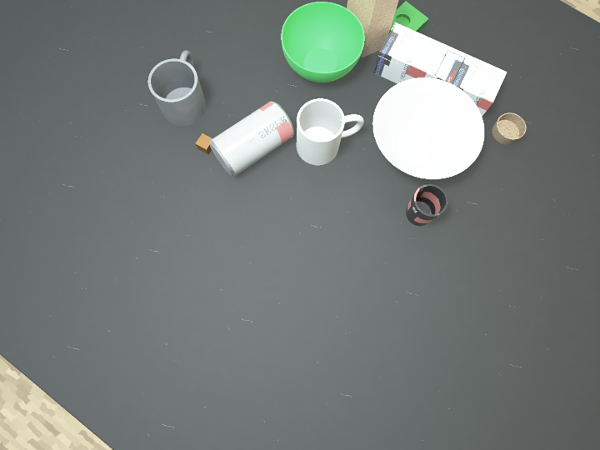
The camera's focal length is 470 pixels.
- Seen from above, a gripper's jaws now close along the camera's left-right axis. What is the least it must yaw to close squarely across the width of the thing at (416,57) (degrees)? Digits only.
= 67
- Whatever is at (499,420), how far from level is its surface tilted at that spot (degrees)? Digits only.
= 0
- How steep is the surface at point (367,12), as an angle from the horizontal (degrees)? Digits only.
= 89
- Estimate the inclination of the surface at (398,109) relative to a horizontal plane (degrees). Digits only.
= 54
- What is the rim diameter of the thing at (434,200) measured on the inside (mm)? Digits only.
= 45
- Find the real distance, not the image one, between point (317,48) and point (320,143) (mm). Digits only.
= 234
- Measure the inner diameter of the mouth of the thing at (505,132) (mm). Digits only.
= 45
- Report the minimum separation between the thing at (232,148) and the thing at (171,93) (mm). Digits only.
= 62
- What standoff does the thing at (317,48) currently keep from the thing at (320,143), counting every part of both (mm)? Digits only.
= 55
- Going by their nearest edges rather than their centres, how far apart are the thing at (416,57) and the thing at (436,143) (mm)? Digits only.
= 10
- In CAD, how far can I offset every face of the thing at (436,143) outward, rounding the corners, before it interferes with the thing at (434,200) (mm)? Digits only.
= 8
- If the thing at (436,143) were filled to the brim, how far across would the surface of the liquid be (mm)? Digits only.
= 166
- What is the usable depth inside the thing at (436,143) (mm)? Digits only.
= 66
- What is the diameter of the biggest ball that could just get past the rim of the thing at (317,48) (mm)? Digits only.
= 130
